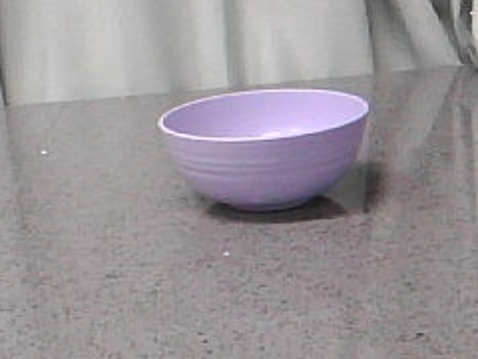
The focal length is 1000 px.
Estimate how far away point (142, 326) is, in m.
0.489
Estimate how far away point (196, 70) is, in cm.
103.4
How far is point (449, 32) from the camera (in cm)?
103.0
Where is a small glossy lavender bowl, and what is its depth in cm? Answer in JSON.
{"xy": [261, 150], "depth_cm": 58.1}
